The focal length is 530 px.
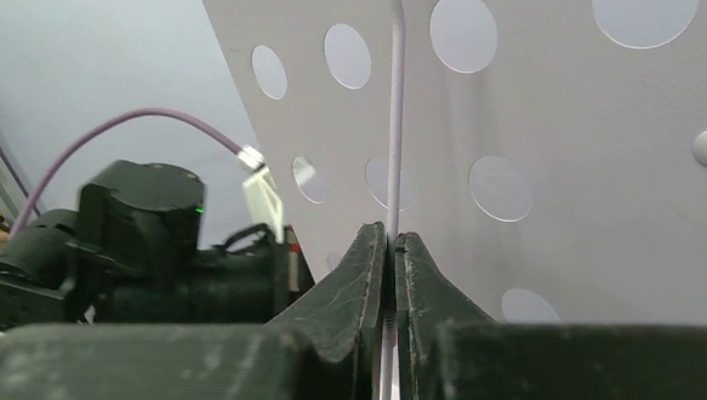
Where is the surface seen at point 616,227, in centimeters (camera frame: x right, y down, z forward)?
(6.6, 0.7, 12.5)

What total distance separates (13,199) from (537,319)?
0.700 meters

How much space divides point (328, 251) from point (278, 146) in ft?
0.162

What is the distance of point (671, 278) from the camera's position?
12.1 cm

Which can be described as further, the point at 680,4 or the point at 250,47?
the point at 250,47

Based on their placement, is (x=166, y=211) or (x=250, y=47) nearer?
(x=250, y=47)

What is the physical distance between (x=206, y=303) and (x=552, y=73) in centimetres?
31.3

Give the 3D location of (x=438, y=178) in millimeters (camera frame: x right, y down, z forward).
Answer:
(26, -6, 158)

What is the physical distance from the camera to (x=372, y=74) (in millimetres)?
156

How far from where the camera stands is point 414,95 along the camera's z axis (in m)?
0.149

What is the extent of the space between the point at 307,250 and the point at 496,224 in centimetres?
10.7

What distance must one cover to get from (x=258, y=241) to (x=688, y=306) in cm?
33.2

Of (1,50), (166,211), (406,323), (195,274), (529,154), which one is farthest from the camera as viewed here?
(1,50)

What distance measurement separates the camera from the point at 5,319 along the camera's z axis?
0.357 metres

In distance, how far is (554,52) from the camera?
116 millimetres

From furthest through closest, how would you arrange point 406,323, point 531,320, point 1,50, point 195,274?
point 1,50, point 195,274, point 531,320, point 406,323

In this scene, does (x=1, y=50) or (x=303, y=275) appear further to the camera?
(x=1, y=50)

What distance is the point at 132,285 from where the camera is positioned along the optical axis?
0.357 meters

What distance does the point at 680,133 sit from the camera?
0.344ft

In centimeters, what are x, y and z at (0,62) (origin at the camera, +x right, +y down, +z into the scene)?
(-38.9, -15.3, 60.9)

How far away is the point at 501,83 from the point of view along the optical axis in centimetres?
12.9

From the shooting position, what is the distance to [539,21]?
11.5cm

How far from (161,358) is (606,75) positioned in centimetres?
10.8
